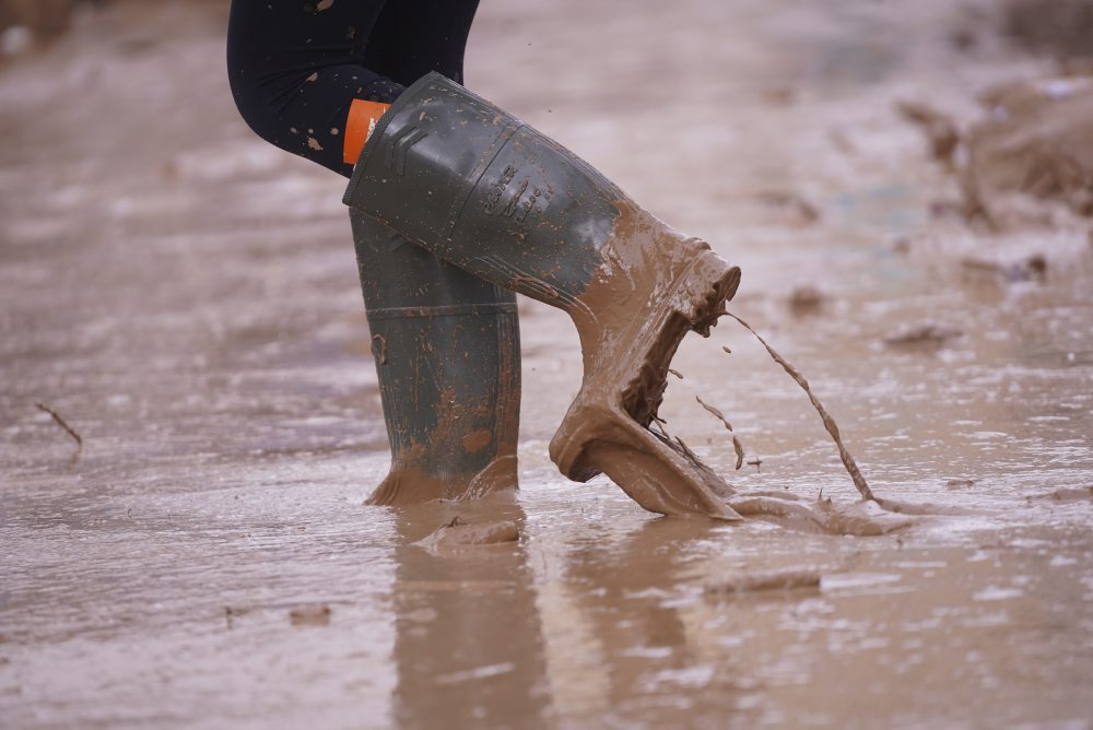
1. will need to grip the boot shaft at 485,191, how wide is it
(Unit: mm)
Looks like 161 millimetres.
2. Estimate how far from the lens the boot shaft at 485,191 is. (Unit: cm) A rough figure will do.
About 222 centimetres.
